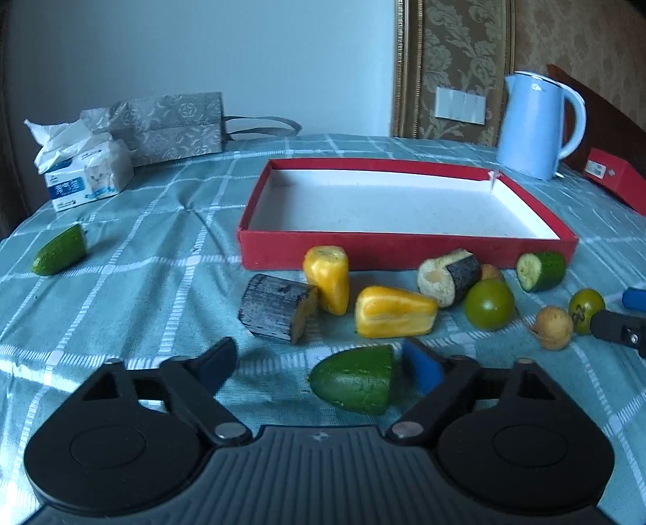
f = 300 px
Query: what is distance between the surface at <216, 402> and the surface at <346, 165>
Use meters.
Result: 0.339 meters.
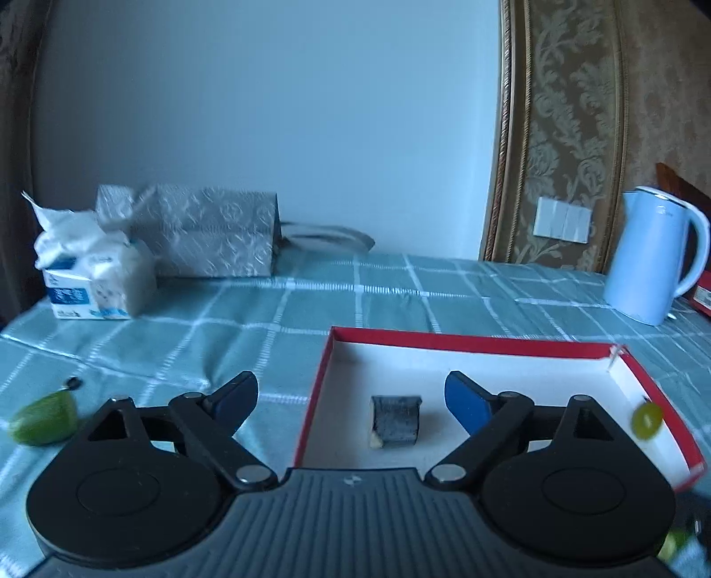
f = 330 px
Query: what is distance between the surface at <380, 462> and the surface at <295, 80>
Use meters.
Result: 0.686 meters.
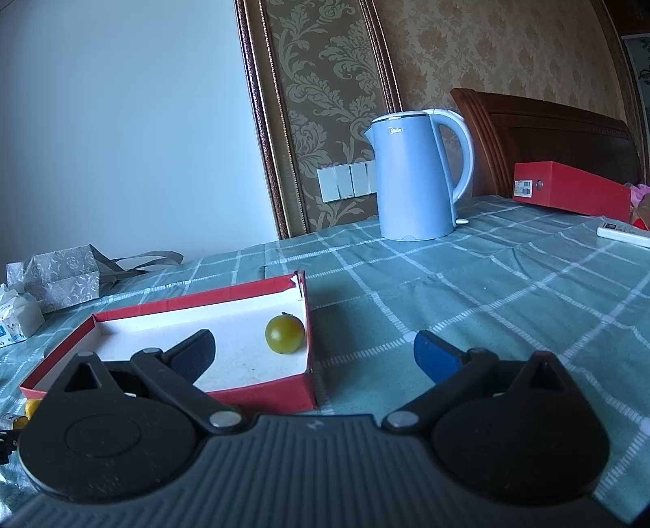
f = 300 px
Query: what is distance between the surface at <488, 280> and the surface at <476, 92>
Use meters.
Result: 0.833 meters.
